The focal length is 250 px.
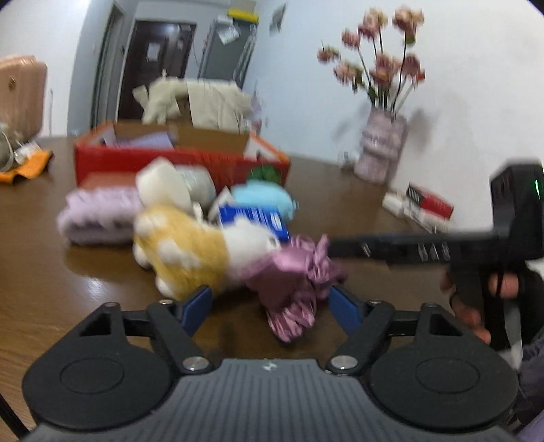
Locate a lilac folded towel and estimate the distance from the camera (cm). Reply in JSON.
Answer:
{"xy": [95, 218], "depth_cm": 19.3}

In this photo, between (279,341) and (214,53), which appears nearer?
(279,341)

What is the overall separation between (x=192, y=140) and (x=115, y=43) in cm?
392.9

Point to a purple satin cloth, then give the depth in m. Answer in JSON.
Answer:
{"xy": [289, 282], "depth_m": 0.165}

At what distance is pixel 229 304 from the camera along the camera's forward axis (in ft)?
0.65

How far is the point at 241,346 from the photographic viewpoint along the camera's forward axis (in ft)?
0.55

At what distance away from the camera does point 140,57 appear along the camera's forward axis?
326.9 centimetres

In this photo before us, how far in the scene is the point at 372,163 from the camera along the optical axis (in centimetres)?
72.9

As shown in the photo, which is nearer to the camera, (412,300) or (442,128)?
(412,300)

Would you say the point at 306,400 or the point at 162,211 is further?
the point at 162,211

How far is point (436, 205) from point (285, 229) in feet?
1.47

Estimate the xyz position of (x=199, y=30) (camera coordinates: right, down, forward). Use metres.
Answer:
(-1.260, -3.449, 3.337)

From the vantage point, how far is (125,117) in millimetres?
3731

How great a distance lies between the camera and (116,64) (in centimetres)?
288.8

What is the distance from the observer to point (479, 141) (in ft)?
1.50

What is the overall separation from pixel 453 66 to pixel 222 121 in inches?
38.60

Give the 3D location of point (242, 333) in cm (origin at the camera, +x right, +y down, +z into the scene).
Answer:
(-2.1, 7.9, 17.8)

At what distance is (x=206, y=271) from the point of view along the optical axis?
16.8 centimetres

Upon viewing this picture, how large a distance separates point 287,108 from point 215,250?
160.2 centimetres
